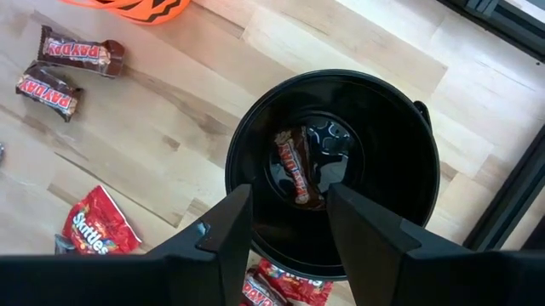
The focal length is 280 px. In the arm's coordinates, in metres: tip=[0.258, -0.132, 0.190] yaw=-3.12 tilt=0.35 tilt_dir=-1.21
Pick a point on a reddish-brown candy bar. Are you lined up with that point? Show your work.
Reddish-brown candy bar: pixel (290, 139)
Where the gripper would land: (302, 165)
Offset right in the image ≈ -0.012 m
Offset up in the image ≈ 0.026 m
Image right, in the arm's axes = (cos(yaw), sin(yaw)) = (cos(-3.12), sin(-3.12)) = (-1.000, -0.022)
Image up, in the arm's axes = (-sin(yaw), cos(yaw)) = (0.022, -1.000)
Move = offset right · image right + offset up · image up = -0.012 · (-1.000, -0.022) + 0.026 · (0.022, -1.000) = (0.013, -0.026) m
New position = tip + move = (0.258, -0.132) + (0.013, -0.026) = (0.271, -0.158) m
Distance to move = √(0.013² + (-0.026)²) = 0.029 m
Lined up (within 0.02 m)? 0.029 ≥ 0.02, so no
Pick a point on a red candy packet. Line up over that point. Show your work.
Red candy packet: pixel (97, 229)
Where the gripper would land: (302, 165)
Offset right in the image ≈ -0.228 m
Offset up in the image ≈ -0.075 m
Image right, in the arm's axes = (cos(yaw), sin(yaw)) = (cos(-3.12), sin(-3.12)) = (-1.000, -0.022)
Image up, in the arm's axes = (-sin(yaw), cos(yaw)) = (0.022, -1.000)
Move = offset right · image right + offset up · image up = -0.228 · (-1.000, -0.022) + (-0.075) · (0.022, -1.000) = (0.226, 0.080) m
New position = tip + move = (0.258, -0.132) + (0.226, 0.080) = (0.484, -0.052) m
Distance to move = √(0.226² + 0.080²) = 0.240 m
Already lined up (within 0.02 m)? 0.240 ≥ 0.02, so no
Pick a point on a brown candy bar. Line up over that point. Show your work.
Brown candy bar: pixel (94, 56)
Where the gripper would land: (302, 165)
Offset right in the image ≈ -0.218 m
Offset up in the image ≈ 0.112 m
Image right, in the arm's axes = (cos(yaw), sin(yaw)) = (cos(-3.12), sin(-3.12)) = (-1.000, -0.022)
Image up, in the arm's axes = (-sin(yaw), cos(yaw)) = (0.022, -1.000)
Move = offset right · image right + offset up · image up = -0.218 · (-1.000, -0.022) + 0.112 · (0.022, -1.000) = (0.220, -0.107) m
New position = tip + move = (0.258, -0.132) + (0.220, -0.107) = (0.478, -0.239) m
Distance to move = √(0.220² + (-0.107)²) = 0.245 m
Already lined up (within 0.02 m)? 0.245 ≥ 0.02, so no
